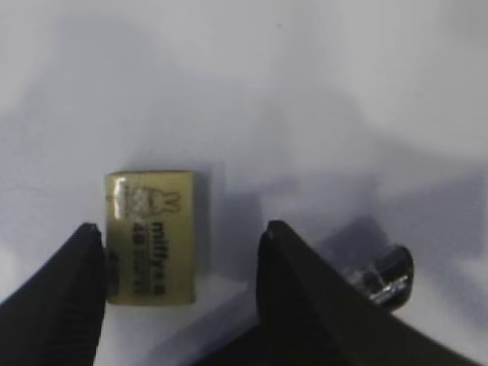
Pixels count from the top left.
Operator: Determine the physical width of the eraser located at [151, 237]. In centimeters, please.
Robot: My estimate is 2.1 centimeters.
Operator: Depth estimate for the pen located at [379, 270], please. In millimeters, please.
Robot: Approximately 114 millimeters.
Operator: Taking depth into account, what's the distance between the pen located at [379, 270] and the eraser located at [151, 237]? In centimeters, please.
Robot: I get 5.5 centimeters.
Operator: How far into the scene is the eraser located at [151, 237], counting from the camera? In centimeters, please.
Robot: 11.4 centimeters.
